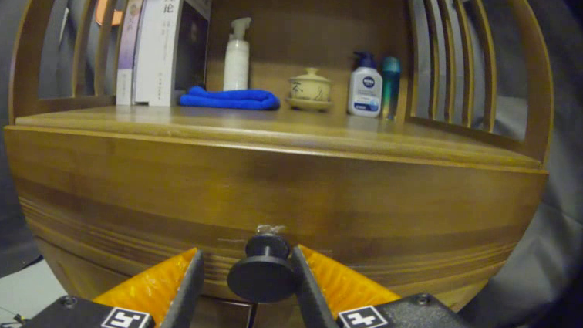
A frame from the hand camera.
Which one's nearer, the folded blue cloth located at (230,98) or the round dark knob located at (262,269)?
The closer one is the round dark knob.
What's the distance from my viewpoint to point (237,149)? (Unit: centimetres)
13.8 centimetres or so.
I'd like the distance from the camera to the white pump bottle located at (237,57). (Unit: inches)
The camera is 15.8 inches from the white pump bottle located at (237,57).
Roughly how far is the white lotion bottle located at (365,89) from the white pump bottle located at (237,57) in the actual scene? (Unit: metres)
Roughly 0.246 metres.
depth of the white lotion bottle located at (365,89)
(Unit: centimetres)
I'd say 43.6 centimetres.
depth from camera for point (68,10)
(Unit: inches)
It's 19.6 inches away.
